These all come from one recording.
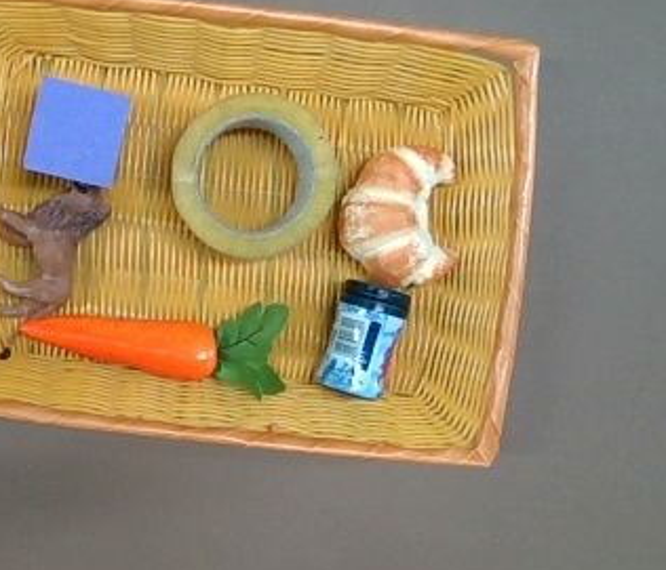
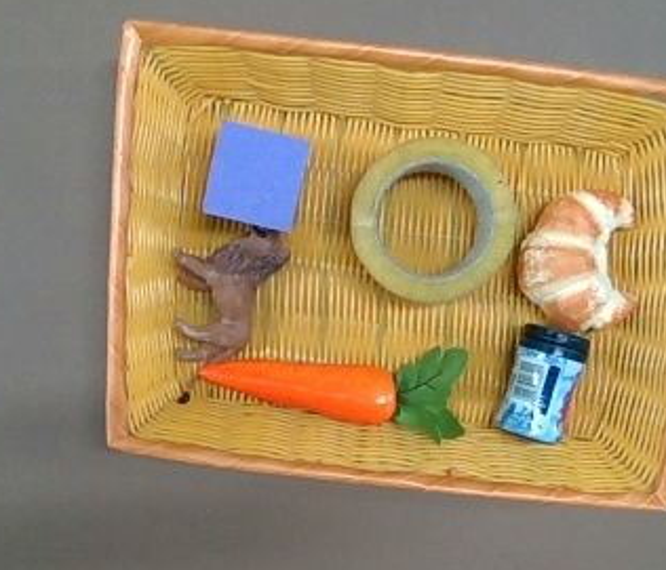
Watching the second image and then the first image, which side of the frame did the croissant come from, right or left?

right

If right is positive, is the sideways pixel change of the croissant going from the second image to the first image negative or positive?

negative

